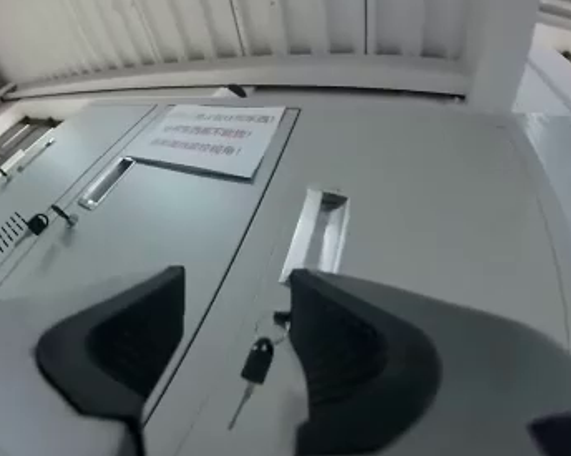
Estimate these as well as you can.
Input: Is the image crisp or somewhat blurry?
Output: Somewhat blurry
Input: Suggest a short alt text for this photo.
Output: Robot gripper facing grey metal cabinet doors
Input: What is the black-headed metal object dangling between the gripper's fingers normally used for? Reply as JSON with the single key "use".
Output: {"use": "opening and closing a lock"}
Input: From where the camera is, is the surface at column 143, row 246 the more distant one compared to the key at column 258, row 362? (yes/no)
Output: yes
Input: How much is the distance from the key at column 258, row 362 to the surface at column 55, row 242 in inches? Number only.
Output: 10.8
